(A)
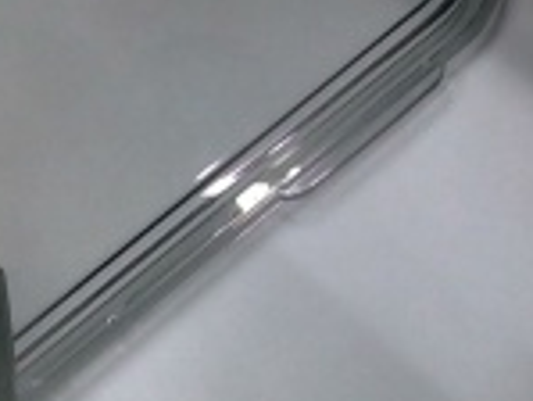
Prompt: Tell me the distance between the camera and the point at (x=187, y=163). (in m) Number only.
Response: 0.160

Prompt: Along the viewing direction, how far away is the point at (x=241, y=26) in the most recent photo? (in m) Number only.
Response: 0.175

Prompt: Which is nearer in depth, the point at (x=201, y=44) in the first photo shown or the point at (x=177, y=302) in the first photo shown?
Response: point at (x=177, y=302) in the first photo shown

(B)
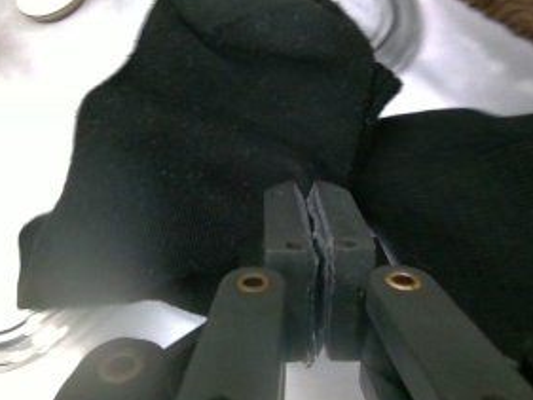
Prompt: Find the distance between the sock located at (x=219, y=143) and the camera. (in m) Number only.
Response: 0.103

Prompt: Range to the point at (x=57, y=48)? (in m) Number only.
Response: 0.185

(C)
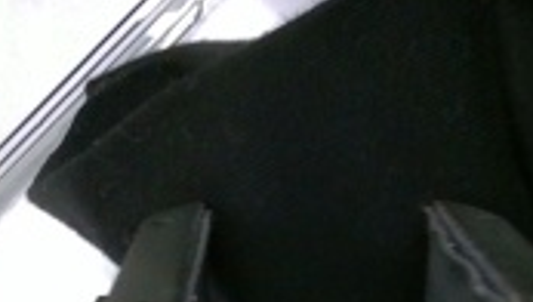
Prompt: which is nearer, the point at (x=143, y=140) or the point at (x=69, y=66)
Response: point at (x=143, y=140)

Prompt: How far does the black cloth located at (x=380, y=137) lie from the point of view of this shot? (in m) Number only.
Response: 0.097

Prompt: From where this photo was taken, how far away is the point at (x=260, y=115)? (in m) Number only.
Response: 0.099

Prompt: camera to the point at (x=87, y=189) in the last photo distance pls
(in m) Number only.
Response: 0.110

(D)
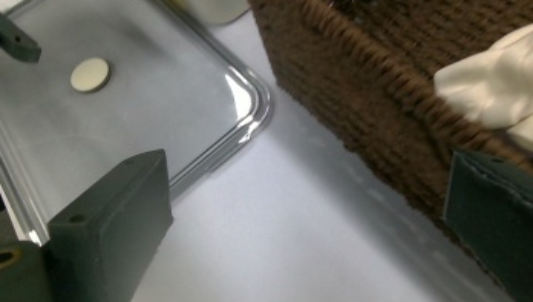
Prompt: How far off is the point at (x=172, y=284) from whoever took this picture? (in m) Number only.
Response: 0.216

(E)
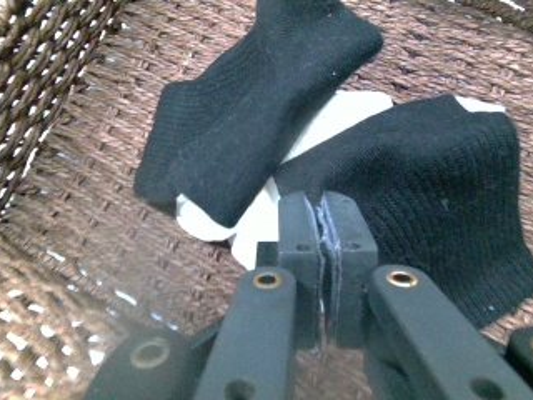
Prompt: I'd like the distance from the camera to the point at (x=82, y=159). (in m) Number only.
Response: 0.230

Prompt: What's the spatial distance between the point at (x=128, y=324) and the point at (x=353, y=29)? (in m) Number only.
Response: 0.183

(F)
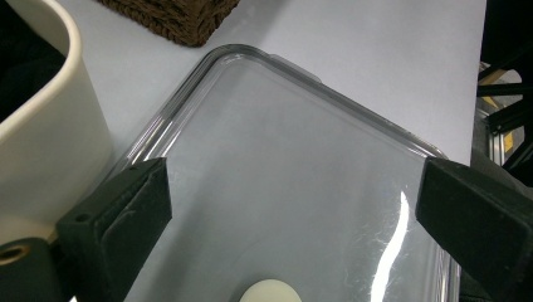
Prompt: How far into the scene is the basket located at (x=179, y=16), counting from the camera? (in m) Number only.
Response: 0.162

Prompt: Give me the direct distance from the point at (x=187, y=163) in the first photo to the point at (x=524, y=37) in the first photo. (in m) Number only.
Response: 0.072

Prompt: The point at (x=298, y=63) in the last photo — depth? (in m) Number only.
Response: 0.206

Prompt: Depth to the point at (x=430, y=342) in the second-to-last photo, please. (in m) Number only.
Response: 0.054

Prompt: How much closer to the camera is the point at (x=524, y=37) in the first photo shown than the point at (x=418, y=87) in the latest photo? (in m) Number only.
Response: 0.075

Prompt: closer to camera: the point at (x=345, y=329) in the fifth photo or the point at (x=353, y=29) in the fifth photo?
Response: point at (x=345, y=329) in the fifth photo

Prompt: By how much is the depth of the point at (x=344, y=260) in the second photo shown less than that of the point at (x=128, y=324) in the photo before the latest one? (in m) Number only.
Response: 0.131

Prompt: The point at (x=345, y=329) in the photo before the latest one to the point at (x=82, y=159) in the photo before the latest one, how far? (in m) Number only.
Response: 0.207

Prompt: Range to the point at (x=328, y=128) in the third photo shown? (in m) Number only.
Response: 0.098

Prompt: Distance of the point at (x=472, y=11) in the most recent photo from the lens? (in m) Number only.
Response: 0.310

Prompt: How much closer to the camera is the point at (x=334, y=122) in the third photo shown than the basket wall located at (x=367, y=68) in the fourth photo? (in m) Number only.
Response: 0.032

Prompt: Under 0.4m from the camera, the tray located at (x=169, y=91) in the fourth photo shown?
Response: Yes

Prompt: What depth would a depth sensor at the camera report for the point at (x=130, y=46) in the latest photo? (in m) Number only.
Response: 0.174

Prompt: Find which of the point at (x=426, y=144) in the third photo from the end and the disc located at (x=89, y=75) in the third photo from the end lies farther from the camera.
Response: disc located at (x=89, y=75) in the third photo from the end

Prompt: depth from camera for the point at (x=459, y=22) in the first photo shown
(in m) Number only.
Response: 0.161

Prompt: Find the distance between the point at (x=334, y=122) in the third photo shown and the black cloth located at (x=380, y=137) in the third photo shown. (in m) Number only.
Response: 0.007

